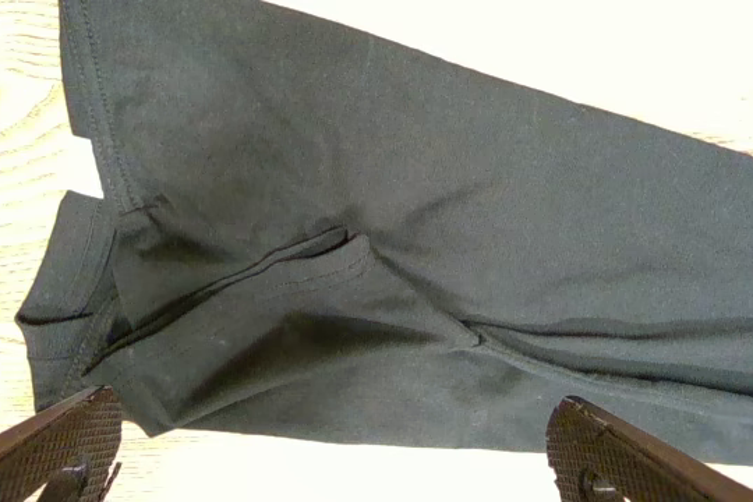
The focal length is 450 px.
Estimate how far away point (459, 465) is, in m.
0.276
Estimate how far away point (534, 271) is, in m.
0.251
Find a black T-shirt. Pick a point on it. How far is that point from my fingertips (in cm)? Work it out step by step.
Where the fingertips would meet: at (333, 412), depth ≈ 9.5 cm
Black T-shirt: at (396, 250), depth ≈ 24.6 cm
Forward = object depth − fingertip depth = 24.6 − 9.5 = 15.1 cm
Right of the fingertips ≈ 3.3 cm
Down from the fingertips ≈ -3.5 cm
Distance = √(forward² + right² + down²) = √(15.1² + 3.3² + (-3.5)²) = 15.8 cm
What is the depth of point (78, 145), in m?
0.228
